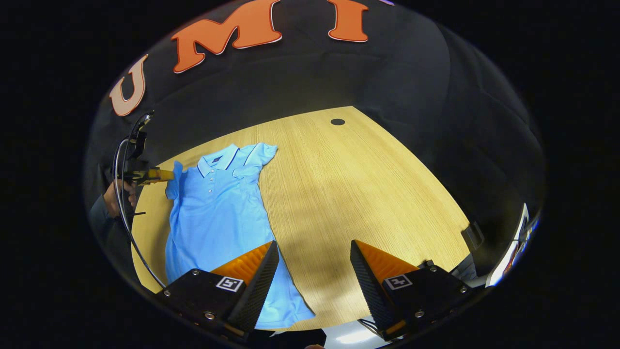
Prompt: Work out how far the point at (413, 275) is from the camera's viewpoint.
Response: That's 6.0 centimeters.

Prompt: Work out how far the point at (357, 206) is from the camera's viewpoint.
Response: That's 28.5 centimeters.

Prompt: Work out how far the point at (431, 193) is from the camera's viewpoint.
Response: That's 27.6 centimeters.

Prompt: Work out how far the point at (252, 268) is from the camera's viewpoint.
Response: That's 8.9 centimeters.

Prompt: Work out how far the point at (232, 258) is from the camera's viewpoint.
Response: That's 22.6 centimeters.

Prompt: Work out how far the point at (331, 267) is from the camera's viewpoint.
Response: That's 20.9 centimeters.

